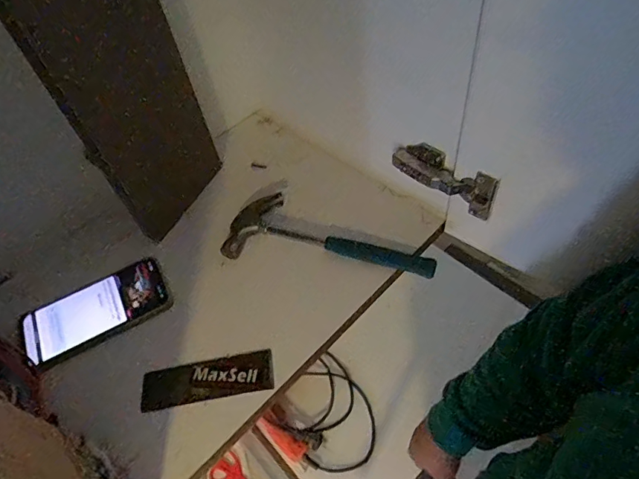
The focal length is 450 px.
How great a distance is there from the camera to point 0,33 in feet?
1.476

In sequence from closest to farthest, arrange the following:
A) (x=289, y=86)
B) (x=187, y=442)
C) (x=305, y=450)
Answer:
(x=187, y=442) → (x=289, y=86) → (x=305, y=450)

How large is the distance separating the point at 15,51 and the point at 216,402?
1.343ft

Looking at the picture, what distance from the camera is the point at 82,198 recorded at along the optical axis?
1.741ft

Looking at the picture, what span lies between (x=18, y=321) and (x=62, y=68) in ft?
0.929

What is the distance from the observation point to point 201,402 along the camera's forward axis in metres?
0.442

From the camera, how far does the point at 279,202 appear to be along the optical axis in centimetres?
57.5

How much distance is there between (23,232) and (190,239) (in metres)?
0.182

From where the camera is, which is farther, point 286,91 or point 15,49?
point 286,91

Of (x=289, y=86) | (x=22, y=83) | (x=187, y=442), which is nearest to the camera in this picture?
(x=187, y=442)

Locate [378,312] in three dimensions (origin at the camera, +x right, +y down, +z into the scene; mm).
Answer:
(130, 160, 1002)

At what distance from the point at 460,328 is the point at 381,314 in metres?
0.165

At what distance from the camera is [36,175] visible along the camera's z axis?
505 mm

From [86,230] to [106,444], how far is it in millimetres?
246

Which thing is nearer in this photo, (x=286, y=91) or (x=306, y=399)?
(x=286, y=91)

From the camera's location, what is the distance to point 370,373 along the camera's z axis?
1.004 metres

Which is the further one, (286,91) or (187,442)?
(286,91)

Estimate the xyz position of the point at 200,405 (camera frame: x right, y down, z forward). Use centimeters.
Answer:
(-11.6, 16.2, 44.0)

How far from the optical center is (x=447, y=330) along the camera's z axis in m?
0.955

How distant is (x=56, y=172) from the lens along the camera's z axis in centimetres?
51.2

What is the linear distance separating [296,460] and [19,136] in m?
0.756

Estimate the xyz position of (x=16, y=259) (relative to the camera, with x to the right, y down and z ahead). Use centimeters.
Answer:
(-33.9, 2.3, 50.5)

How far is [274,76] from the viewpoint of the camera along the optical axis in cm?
64.2
